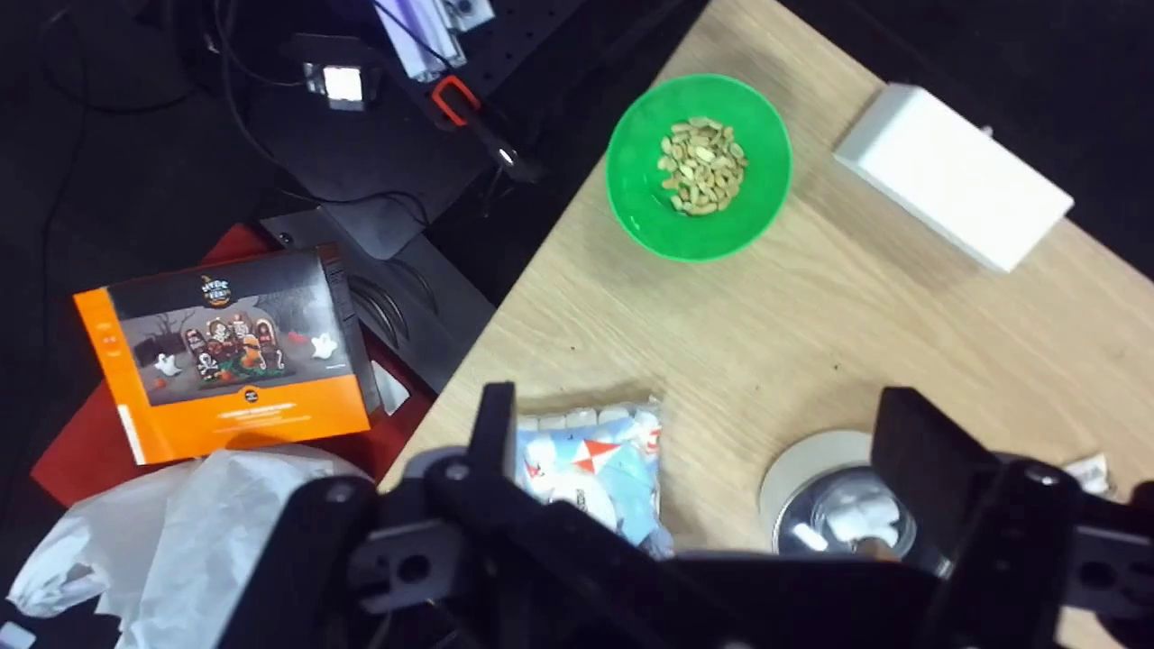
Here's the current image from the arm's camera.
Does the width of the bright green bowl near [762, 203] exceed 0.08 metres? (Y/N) Y.
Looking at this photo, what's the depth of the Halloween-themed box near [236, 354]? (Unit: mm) ~866 millimetres.
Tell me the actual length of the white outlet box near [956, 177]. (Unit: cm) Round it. ~18 centimetres.
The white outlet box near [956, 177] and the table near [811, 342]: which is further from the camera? The table.
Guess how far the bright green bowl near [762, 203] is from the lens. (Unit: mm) ~586 millimetres.
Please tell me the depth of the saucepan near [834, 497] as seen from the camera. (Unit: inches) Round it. ~25 inches.
